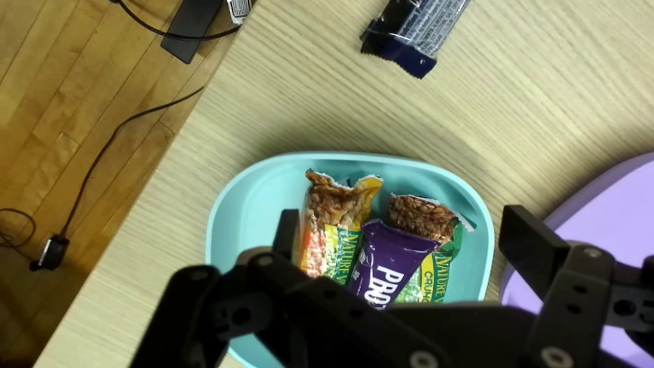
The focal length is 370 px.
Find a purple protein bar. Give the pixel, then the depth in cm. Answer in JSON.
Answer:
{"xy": [393, 260], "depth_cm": 23.3}

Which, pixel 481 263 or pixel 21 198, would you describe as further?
pixel 21 198

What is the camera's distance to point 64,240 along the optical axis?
3.673 ft

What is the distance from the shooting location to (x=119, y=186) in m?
1.057

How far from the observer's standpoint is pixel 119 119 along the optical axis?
0.983m

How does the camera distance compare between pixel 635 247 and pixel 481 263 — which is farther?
pixel 635 247

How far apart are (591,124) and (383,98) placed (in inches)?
5.30

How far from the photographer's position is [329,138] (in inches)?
9.59

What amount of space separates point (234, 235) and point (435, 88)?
16.9cm

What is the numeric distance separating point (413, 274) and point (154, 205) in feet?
0.611

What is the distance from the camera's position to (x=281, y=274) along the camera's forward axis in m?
0.104

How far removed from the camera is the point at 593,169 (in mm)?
250

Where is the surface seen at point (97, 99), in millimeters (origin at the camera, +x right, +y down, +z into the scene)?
(-602, -207, 963)

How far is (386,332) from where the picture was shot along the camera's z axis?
0.247 ft

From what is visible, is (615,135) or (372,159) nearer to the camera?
(372,159)

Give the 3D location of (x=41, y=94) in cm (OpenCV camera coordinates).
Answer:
(-74.4, -21.9, 96.0)

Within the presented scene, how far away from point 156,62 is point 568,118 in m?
0.937

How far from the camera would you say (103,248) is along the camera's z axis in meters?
1.137

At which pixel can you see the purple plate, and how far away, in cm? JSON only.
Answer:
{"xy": [602, 220], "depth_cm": 26.1}

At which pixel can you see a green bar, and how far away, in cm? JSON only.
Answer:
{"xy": [435, 276], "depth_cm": 24.9}
